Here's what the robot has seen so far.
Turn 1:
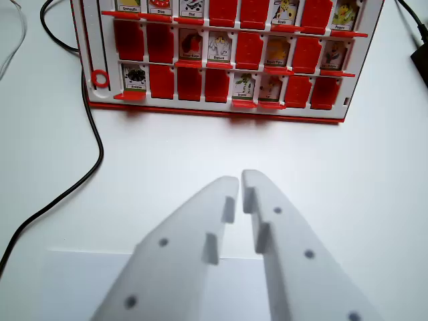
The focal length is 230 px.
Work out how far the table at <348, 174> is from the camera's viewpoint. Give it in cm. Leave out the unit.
26.6
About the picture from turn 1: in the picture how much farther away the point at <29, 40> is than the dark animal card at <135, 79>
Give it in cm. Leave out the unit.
4.5
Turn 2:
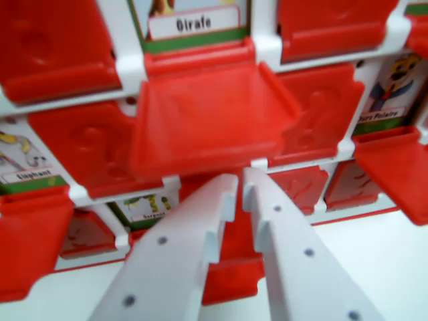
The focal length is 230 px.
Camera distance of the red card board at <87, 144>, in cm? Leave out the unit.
6.5
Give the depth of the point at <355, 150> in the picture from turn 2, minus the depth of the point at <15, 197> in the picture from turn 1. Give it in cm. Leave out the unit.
-15.1
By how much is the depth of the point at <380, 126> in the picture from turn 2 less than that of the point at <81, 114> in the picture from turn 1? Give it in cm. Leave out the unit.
18.5
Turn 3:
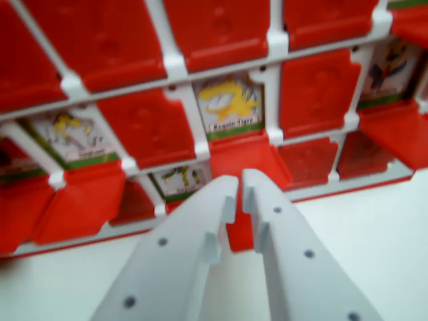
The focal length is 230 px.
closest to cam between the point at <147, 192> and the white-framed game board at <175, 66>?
white-framed game board at <175, 66>
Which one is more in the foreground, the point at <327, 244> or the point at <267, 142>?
point at <267, 142>
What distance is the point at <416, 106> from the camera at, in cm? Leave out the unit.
9.4
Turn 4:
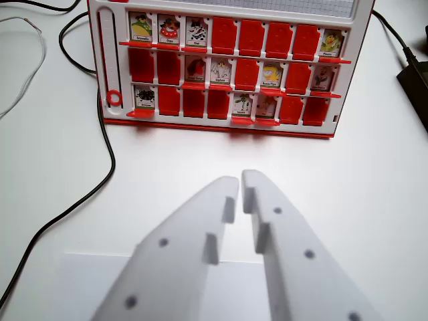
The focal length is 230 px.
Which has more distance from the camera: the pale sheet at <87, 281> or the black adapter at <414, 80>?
black adapter
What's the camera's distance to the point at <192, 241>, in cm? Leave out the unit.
6.3
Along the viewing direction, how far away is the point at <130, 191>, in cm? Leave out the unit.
27.3
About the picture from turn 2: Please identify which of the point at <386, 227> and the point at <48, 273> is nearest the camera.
point at <48, 273>
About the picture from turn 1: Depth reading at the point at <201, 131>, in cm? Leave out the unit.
27.8
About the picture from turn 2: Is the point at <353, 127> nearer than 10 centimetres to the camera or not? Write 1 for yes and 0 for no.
1
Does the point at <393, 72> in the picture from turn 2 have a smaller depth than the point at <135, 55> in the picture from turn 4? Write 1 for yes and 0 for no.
1
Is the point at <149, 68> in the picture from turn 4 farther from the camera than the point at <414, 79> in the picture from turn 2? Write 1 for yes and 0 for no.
1
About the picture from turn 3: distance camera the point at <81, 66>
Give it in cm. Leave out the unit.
6.5
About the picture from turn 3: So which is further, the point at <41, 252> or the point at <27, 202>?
point at <41, 252>
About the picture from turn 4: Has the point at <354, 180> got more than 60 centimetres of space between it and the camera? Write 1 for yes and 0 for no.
0
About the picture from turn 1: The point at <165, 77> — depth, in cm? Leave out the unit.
26.0
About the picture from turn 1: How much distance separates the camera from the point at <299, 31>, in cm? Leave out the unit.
23.8
